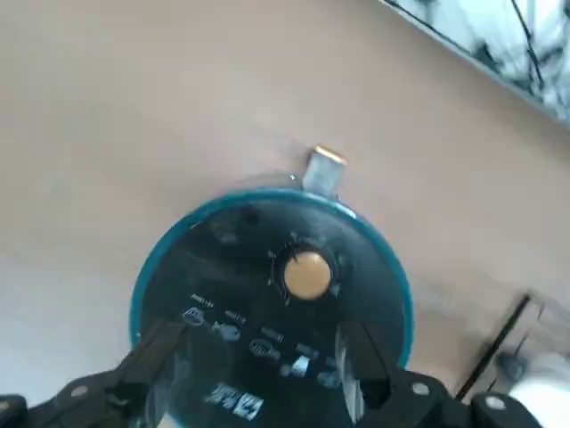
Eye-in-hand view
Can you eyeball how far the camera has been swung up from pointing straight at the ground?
6 degrees.

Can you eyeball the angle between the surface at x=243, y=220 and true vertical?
88 degrees.

